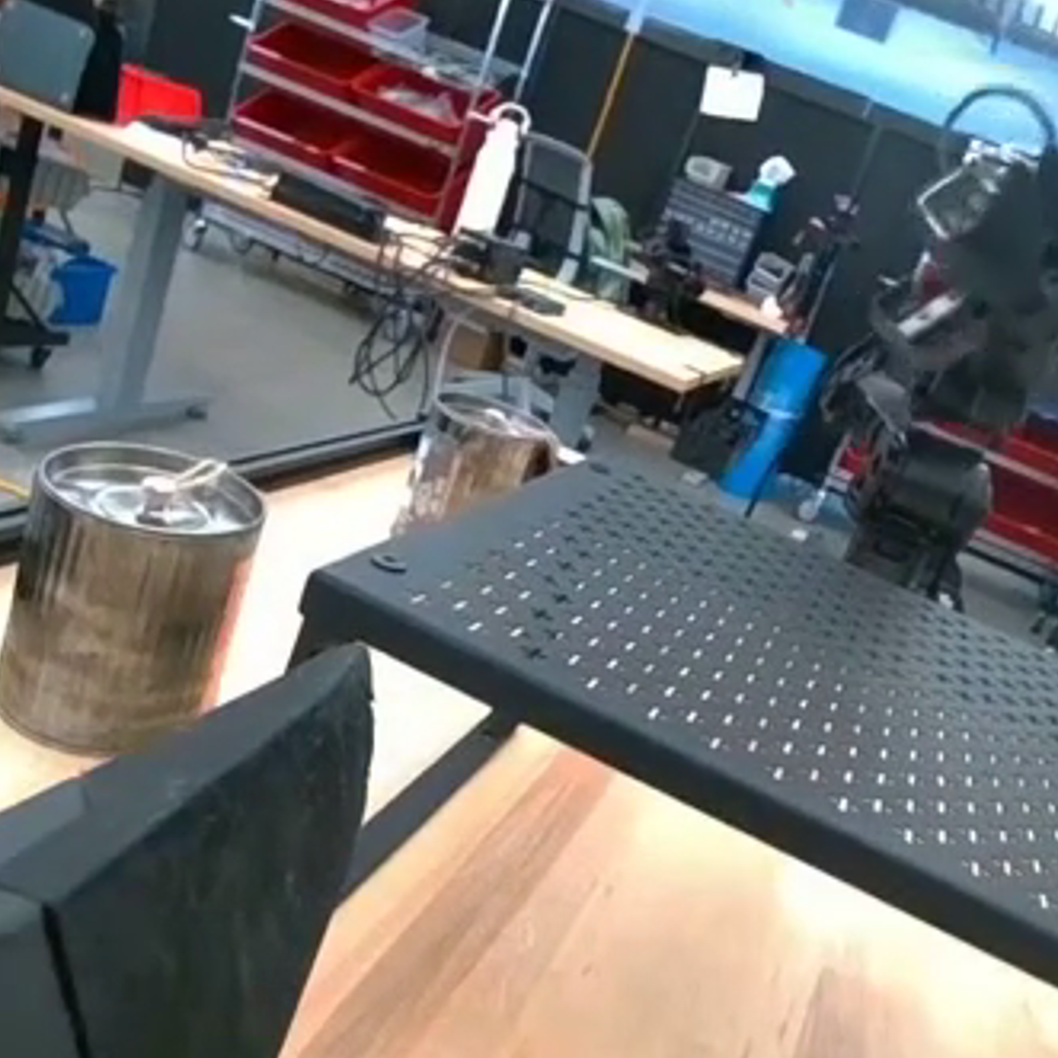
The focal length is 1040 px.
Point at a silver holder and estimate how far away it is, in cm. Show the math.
Location: (129, 602)
Edge pixels: (85, 751), (161, 450)
Size in the image = √((161 − 85)² + (751 − 450)²) = 310 px
Physical size ≈ 11.2 cm
Depth = focal length × physical size ÷ size in the image = 1040 × 11.2 ÷ 310 = 37.6 cm
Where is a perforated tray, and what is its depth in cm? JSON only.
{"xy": [915, 720], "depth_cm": 28.6}
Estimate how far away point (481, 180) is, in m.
2.740
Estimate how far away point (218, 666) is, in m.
0.390
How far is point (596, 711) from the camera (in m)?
0.230
